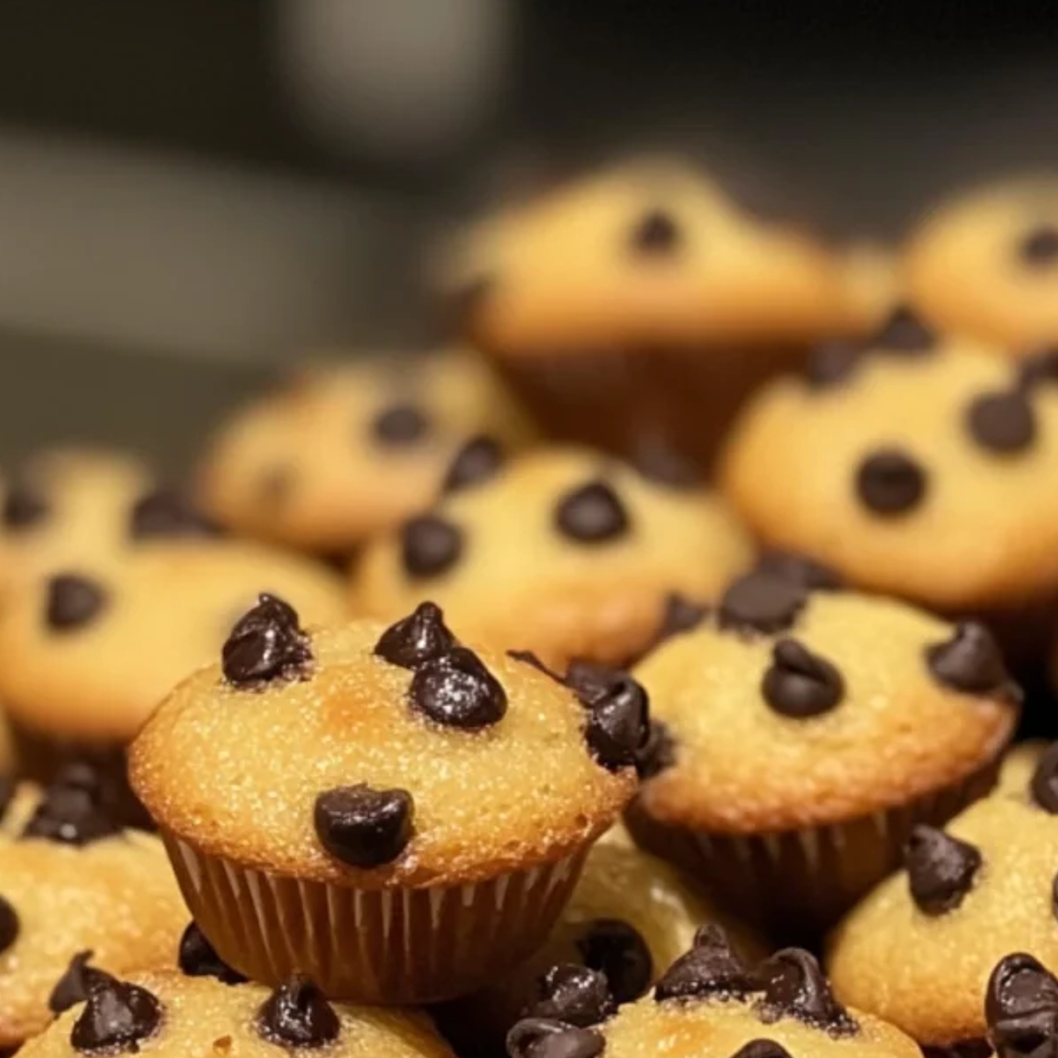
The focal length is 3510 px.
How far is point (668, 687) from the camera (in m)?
0.390
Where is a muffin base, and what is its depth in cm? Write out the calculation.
Pixel: (374, 926)
Opposite edges: (198, 919), (546, 933)
Span in the image = √((546 − 198)² + (933 − 919)²) = 348 px
Physical span ≈ 3.5 cm
Depth = focal length × physical span ÷ span in the image = 3510 × 3.5 ÷ 348 = 35.3 cm
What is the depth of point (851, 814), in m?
0.383
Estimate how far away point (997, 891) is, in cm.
36.9
